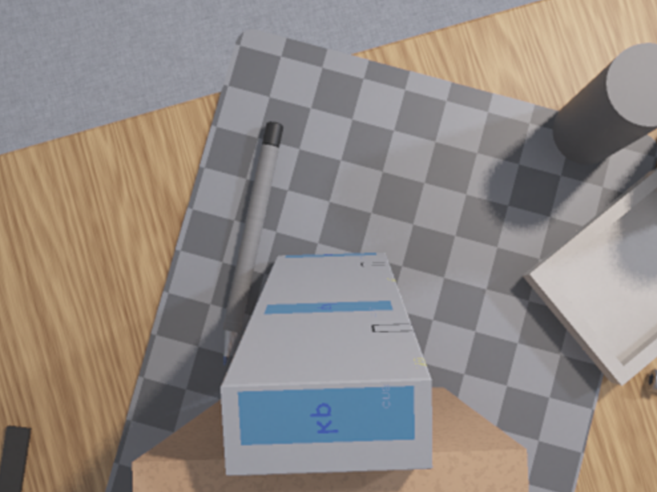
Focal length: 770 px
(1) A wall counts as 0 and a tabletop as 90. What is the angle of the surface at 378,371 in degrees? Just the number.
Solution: 14
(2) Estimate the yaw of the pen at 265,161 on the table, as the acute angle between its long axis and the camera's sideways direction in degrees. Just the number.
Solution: 78
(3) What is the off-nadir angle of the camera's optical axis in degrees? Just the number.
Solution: 5
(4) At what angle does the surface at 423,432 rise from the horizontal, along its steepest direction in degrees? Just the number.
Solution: 14
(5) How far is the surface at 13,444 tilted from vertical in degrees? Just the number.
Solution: 90
